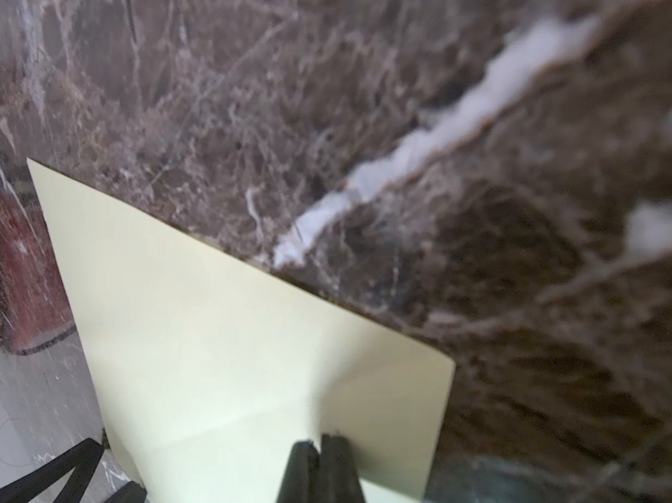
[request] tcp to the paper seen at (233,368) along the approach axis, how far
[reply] 2.4 cm.
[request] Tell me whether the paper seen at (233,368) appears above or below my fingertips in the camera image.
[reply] Above.
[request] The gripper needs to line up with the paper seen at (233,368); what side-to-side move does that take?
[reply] 2.8 cm left.
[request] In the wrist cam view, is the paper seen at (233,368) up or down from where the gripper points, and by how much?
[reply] 0.6 cm up.
